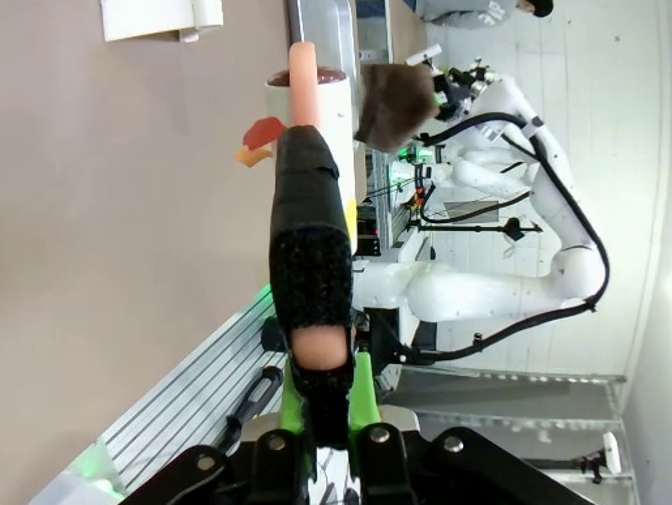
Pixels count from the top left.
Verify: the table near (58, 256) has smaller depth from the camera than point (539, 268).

yep

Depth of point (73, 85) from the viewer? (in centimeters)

34.0

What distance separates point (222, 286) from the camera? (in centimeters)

59.3

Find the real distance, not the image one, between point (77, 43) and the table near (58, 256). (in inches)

7.2

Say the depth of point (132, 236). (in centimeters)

42.9

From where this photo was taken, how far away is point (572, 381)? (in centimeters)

411.4

